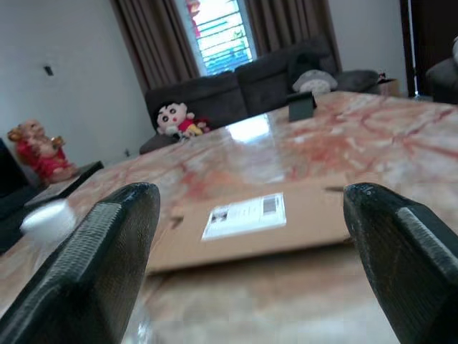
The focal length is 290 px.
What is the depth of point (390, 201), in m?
0.079
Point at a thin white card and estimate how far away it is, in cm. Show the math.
Location: (256, 214)
Opposite edges: (207, 223), (284, 209)
Size in the image = sqrt((284 - 207)**2 + (223 - 209)**2) = 78 px
True size ~ 10.5 cm
Depth = focal length * true size / size in the image = 290 * 10.5 / 78 = 39.0 cm
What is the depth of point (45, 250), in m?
0.201
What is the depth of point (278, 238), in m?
0.305
